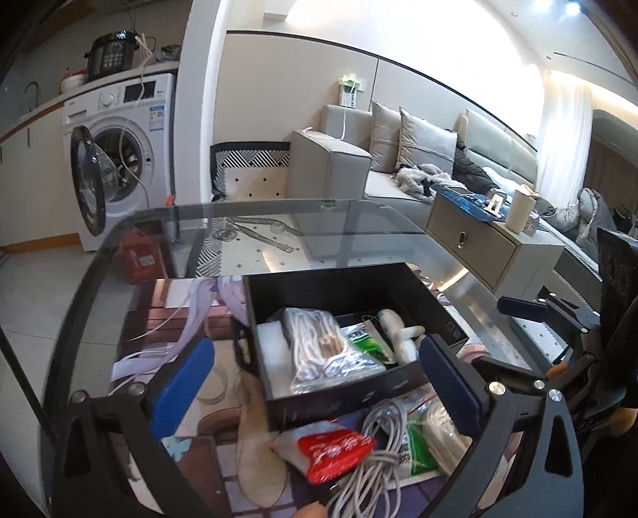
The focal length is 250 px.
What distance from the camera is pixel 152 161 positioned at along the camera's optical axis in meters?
0.828

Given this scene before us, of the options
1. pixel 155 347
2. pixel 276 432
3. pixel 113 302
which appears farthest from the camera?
pixel 113 302

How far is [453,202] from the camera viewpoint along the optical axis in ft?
2.501

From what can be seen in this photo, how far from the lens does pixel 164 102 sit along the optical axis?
693mm

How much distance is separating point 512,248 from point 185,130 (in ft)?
4.322

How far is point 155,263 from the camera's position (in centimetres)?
31.9

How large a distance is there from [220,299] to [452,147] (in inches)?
66.01

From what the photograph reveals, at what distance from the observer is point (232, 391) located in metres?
0.192

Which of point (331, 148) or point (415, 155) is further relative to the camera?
point (415, 155)

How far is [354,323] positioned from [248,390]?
14.1 centimetres

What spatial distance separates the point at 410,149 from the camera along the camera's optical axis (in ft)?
4.146

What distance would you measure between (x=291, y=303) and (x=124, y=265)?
0.286 meters

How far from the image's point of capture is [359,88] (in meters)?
1.328

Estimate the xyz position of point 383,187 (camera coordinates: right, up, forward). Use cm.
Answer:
(33.3, 39.2, 116.4)

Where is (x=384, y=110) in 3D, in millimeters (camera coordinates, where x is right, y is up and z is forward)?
(421, 965, 1273)

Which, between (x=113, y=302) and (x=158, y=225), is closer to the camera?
(x=113, y=302)

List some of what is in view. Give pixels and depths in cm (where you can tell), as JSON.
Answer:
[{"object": "sofa", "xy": [331, 167], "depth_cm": 90.7}, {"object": "glass table", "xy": [120, 255]}, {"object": "black box", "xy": [359, 287], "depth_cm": 26.5}]

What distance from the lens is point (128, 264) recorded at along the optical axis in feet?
0.996
